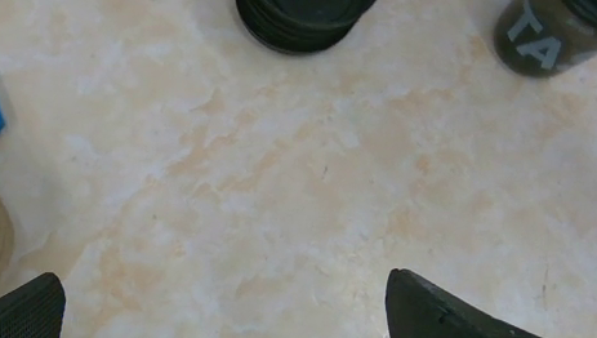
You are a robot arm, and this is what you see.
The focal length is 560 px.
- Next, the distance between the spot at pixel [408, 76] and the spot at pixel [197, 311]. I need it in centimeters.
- 23 cm.
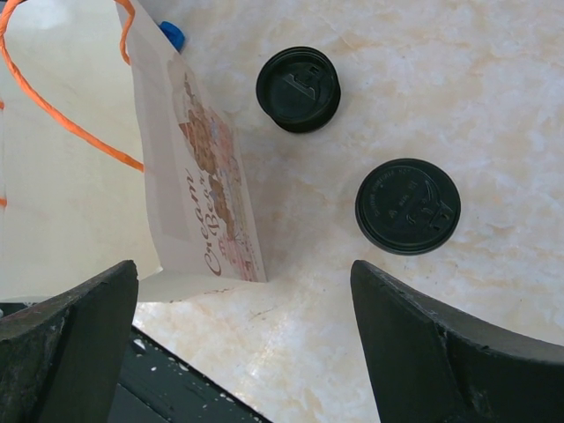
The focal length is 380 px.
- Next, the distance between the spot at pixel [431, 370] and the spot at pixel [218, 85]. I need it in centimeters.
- 50 cm.
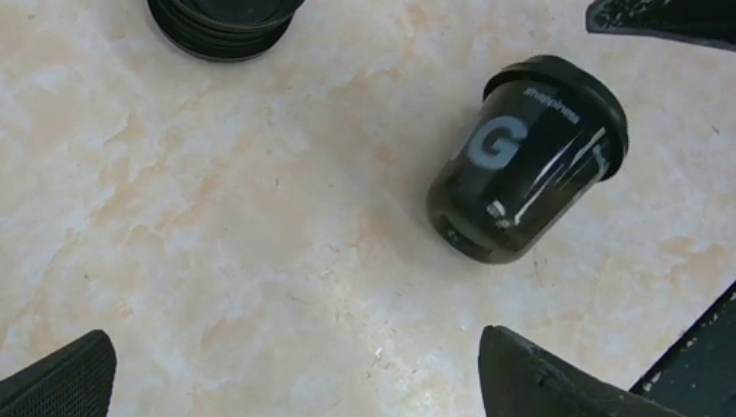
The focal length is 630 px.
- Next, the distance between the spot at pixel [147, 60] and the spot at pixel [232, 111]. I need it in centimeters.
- 6 cm.
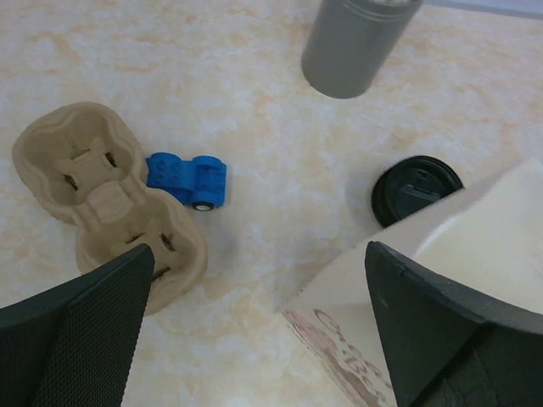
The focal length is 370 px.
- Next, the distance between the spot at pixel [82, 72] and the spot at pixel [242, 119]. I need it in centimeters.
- 21 cm.
